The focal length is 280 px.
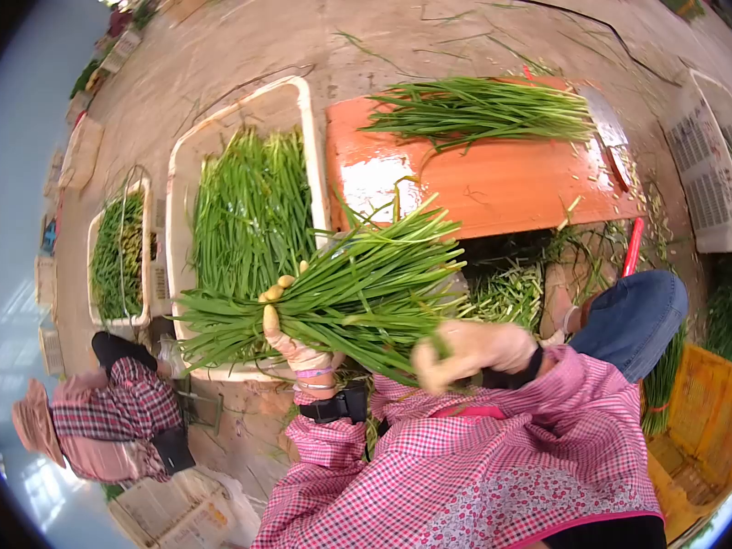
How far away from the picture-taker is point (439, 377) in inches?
10.42

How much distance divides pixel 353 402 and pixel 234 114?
0.739m

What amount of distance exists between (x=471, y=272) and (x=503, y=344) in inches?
19.87

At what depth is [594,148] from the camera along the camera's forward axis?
0.445 m

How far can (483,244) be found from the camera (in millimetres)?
741

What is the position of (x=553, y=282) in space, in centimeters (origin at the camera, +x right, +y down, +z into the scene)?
(51.9, 2.8, 66.3)

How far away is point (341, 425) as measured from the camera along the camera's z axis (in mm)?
346

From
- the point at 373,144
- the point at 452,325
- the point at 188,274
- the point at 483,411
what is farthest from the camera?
the point at 188,274

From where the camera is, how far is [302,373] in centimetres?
38.5

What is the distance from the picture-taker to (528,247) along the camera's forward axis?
716 millimetres

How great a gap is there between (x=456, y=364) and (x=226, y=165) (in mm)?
748

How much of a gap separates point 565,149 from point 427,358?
55.5cm

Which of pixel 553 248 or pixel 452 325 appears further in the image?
pixel 553 248

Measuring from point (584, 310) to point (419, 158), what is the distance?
501mm

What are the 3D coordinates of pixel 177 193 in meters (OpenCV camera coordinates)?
(-0.534, -0.221, 0.642)

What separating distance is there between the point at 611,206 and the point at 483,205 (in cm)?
31.9

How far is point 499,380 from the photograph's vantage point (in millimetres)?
326

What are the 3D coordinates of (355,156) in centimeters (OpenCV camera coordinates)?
(-2.5, -26.5, 59.7)

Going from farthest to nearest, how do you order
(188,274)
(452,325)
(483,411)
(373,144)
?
(188,274) → (373,144) → (483,411) → (452,325)

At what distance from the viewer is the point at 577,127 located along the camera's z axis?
0.446 m

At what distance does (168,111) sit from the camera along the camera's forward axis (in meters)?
1.158

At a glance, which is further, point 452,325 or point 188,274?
point 188,274

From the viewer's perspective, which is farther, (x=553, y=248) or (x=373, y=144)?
(x=553, y=248)
